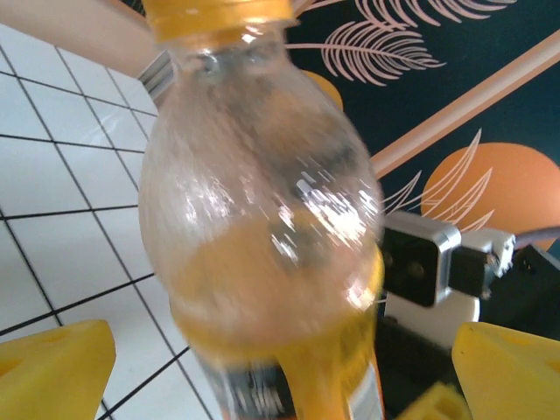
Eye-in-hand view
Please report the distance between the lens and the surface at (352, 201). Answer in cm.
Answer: 8.2 centimetres.
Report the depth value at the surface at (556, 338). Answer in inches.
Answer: 7.9 inches.
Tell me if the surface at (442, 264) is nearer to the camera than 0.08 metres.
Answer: No.
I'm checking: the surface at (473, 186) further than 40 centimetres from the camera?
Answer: Yes.
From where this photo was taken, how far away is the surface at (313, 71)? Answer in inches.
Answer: 26.5 inches.
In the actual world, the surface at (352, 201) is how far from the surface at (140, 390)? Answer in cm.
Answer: 34.1 centimetres.
